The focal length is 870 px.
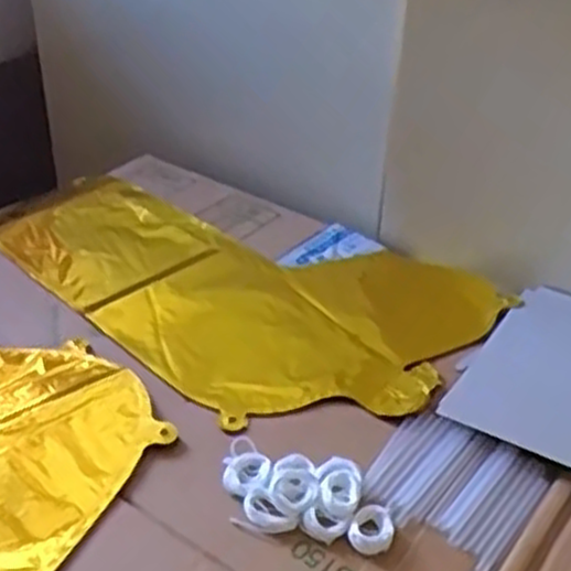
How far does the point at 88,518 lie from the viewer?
18.15 inches

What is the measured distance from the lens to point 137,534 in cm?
45.6

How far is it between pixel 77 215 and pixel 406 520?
39.0 centimetres

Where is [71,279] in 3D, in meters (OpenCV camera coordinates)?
(-0.161, -0.005, 0.648)

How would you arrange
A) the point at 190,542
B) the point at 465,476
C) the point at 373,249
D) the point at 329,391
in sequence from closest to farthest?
1. the point at 190,542
2. the point at 465,476
3. the point at 329,391
4. the point at 373,249

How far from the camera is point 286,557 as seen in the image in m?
0.451

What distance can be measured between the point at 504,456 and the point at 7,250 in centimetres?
41.8

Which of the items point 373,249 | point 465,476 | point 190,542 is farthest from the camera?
point 373,249

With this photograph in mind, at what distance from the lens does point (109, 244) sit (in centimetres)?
69.0

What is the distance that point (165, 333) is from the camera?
23.43 inches

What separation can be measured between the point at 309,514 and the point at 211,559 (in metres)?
0.058

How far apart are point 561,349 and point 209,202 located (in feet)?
1.071

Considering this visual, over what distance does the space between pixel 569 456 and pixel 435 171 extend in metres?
0.256

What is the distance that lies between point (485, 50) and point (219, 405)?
1.047 feet

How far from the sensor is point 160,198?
0.763m

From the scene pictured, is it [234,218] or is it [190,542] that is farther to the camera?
[234,218]

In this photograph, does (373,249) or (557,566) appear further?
(373,249)

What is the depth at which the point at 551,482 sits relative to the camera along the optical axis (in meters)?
0.504

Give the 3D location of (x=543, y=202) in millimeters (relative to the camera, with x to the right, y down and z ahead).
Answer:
(198, -64, 675)

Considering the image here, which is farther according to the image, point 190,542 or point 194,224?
point 194,224

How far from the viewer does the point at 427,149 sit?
0.672 meters

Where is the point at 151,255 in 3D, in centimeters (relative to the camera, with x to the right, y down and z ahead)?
(-10.6, -2.4, 68.2)

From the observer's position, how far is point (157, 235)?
713 mm
